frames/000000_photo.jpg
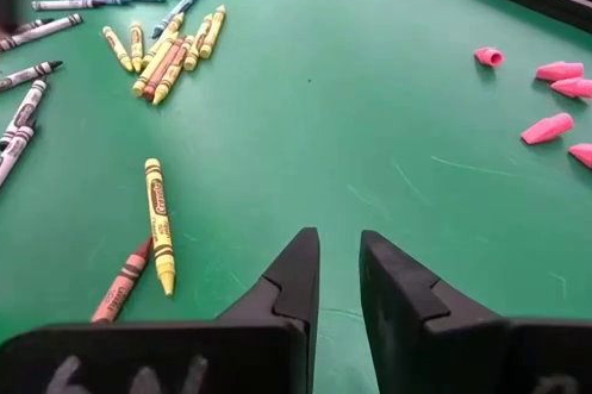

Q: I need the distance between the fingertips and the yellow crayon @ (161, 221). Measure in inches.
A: 5.3
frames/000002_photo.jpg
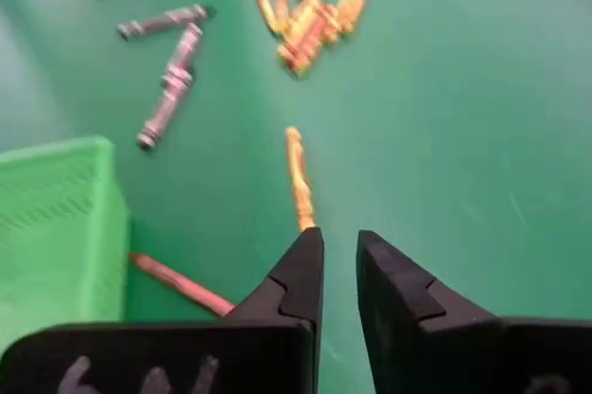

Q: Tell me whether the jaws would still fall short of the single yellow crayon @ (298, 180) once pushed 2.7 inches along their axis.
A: Yes.
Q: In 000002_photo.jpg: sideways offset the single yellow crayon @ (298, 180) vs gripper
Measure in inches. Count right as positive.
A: -0.6
